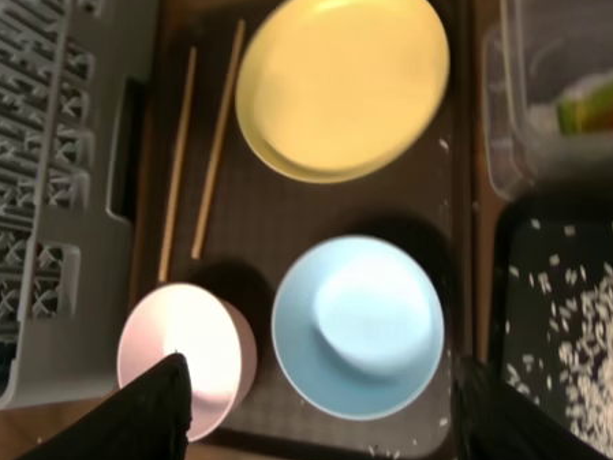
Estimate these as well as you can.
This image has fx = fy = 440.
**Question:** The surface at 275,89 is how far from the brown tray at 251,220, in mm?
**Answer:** 122 millimetres

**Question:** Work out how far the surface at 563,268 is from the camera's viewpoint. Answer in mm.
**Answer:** Its depth is about 294 millimetres.

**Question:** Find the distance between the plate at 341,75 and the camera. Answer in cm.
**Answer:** Roughly 38.4 centimetres from the viewpoint.

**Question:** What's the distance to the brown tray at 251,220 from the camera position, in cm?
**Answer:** It's 39.8 centimetres away.

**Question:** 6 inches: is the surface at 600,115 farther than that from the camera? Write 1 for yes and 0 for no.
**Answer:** 1

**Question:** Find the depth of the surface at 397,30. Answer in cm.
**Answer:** Maybe 36.3 centimetres.

